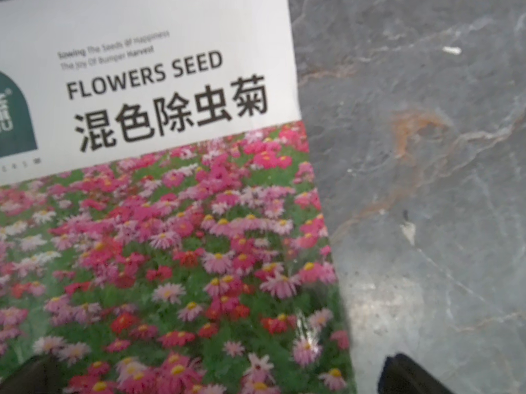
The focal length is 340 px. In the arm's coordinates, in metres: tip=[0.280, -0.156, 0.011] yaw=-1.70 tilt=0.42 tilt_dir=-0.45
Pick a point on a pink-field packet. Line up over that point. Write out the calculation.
Pink-field packet: pixel (87, 127)
Going straight down, the gripper lands at: (214, 358)
Error right in the image ≈ -0.033 m
Error up in the image ≈ 0.062 m
Image right, in the arm's axes = (cos(yaw), sin(yaw)) = (cos(-1.70), sin(-1.70)) = (-0.129, -0.992)
Image up, in the arm's axes = (-sin(yaw), cos(yaw)) = (0.992, -0.129)
Move = error right × image right + error up × image up = -0.033 × (-0.129, -0.992) + 0.062 × (0.992, -0.129) = (0.066, 0.025) m
New position = tip + move = (0.280, -0.156) + (0.066, 0.025) = (0.346, -0.131) m
Length of the move = √(0.066² + 0.025²) = 0.071 m
Lined up to begin with (within 0.02 m)? 0.071 ≥ 0.02, so no
